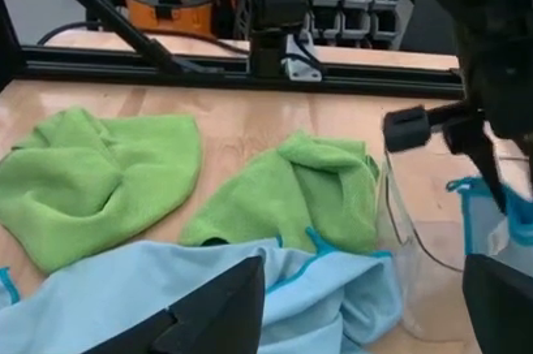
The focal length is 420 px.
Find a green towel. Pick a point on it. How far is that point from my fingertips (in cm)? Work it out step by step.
Where the fingertips would meet: at (363, 272), depth ≈ 10.9 cm
Green towel: at (95, 176), depth ≈ 39.0 cm
Forward = object depth − fingertip depth = 39.0 − 10.9 = 28.1 cm
Right of the fingertips ≈ -22.2 cm
Down from the fingertips ≈ -4.1 cm
Distance = √(forward² + right² + down²) = √(28.1² + (-22.2)² + (-4.1)²) = 36.0 cm
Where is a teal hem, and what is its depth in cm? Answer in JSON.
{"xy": [0, 273], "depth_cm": 34.0}
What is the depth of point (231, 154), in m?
0.519
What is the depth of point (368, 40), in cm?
233.1
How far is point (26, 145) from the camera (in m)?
0.466
